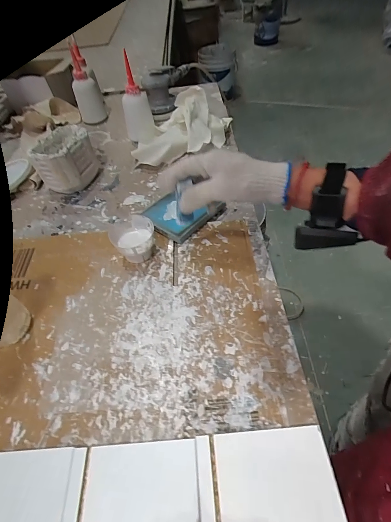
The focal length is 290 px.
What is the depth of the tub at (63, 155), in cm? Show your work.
Edge pixels: (50, 131), (81, 191)
Physical span ~ 13.3 cm
Span in the image = sqrt((81 - 50)**2 + (191 - 131)**2) = 68 px
Distance from the camera = focal length * physical span / span in the image = 290 * 13.3 / 68 = 56.7 cm
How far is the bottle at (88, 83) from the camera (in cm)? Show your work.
Edge pixels: (70, 35), (97, 124)
Physical span ~ 22.7 cm
Span in the image = sqrt((97 - 70)**2 + (124 - 35)**2) = 93 px
Distance from the camera = focal length * physical span / span in the image = 290 * 22.7 / 93 = 70.8 cm
